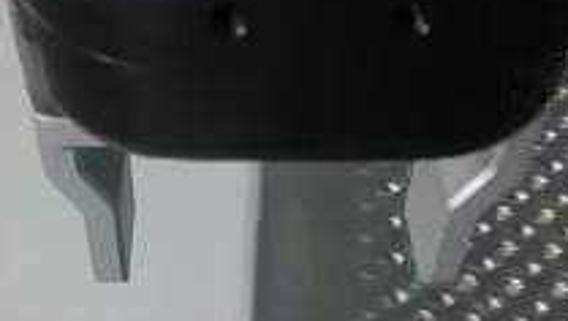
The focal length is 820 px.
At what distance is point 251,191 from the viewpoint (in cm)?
40.0

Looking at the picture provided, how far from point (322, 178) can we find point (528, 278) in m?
0.103

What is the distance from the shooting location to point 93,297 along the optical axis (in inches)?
14.34

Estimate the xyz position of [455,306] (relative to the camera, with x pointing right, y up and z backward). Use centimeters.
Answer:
(7.4, -6.3, -36.1)

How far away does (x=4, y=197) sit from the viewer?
1.317 ft

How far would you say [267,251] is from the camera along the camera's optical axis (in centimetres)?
36.7

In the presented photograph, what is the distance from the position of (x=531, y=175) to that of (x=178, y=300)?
0.593 ft

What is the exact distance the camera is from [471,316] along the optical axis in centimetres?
35.8

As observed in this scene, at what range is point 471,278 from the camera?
370 mm

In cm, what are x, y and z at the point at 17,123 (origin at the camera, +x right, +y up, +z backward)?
(-14.4, 2.0, -43.9)

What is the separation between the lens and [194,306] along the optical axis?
1.198ft

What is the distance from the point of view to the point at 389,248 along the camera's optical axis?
376 millimetres

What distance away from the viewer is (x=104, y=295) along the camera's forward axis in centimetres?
36.5

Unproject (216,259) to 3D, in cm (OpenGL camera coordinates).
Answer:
(-3.2, -4.6, -38.2)
